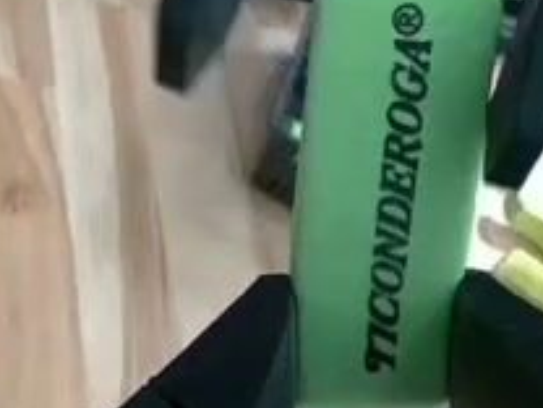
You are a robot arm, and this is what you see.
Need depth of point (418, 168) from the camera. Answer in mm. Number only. 102
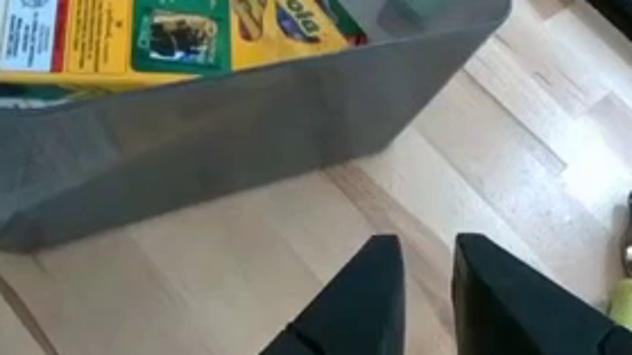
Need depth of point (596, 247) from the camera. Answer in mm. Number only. 320
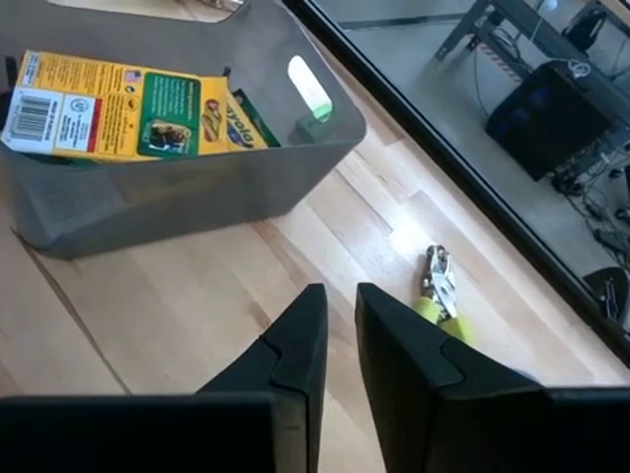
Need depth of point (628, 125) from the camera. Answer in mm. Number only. 2288
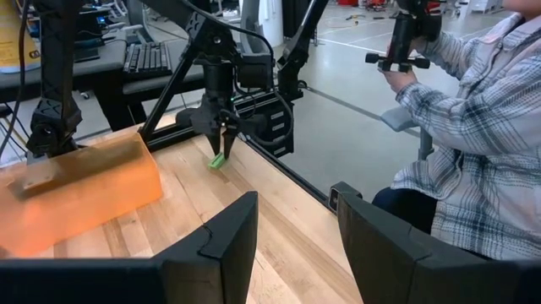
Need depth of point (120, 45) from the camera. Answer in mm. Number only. 986
